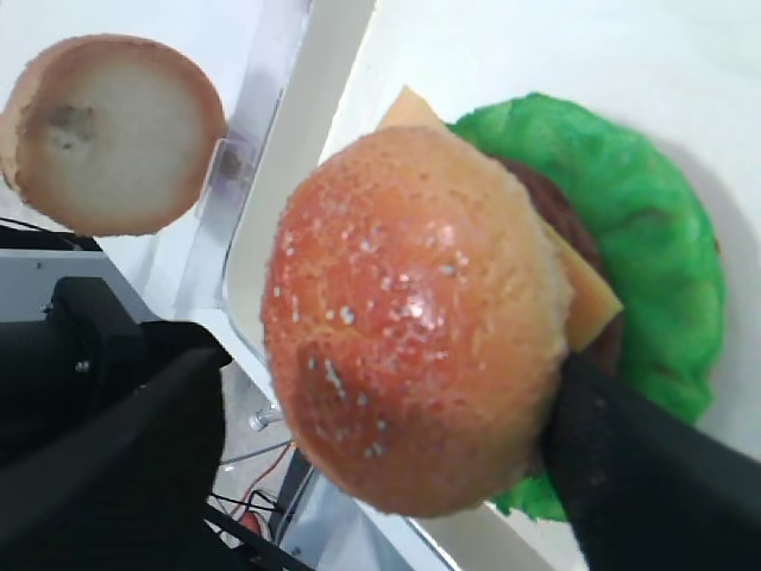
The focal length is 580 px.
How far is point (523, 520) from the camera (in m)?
0.201
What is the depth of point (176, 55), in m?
0.263
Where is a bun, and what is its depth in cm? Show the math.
Pixel: (112, 125)
Endpoints: (70, 229), (147, 41)
Size in pixels = sqrt((147 - 70)^2 + (229 - 41)^2) = 203 px
Physical size: about 8.9 cm
Depth = focal length * physical size / size in pixels = 580 * 8.9 / 203 = 25.4 cm
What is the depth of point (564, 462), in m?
0.110
